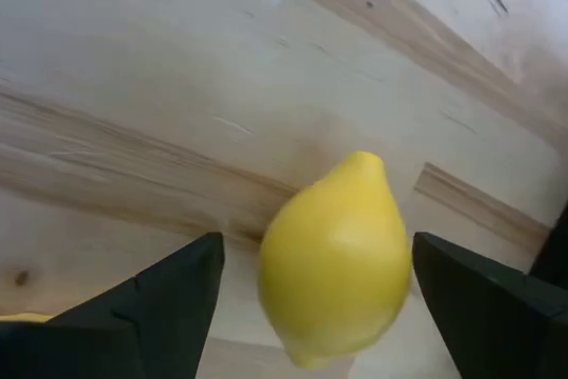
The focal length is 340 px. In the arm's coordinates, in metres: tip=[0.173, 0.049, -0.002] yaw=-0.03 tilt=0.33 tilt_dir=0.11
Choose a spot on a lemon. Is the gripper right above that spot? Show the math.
Lemon: pixel (336, 258)
Going straight down, the gripper lands at: (327, 245)
Gap right in the image ≈ -0.005 m, after correcting for the viewing angle (in raw pixels, the point is right of the landing spot)
Gap up in the image ≈ 0.005 m, after correcting for the viewing angle (in raw pixels, the point is below the landing spot)
Image right, in the arm's axes = (cos(yaw), sin(yaw)) = (cos(-0.03), sin(-0.03)) = (1.000, -0.030)
Image up, in the arm's axes = (-sin(yaw), cos(yaw)) = (0.030, 1.000)
Move = gap right · image right + gap up · image up = -0.005 · (1.000, -0.030) + 0.005 · (0.030, 1.000) = (-0.005, 0.005) m
Target = tip + move = (0.173, 0.049) + (-0.005, 0.005) = (0.168, 0.054) m
Length of the move = √((-0.005)² + 0.005²) = 0.007 m
Lined up (within 0.02 m)? 0.007 < 0.02, so yes
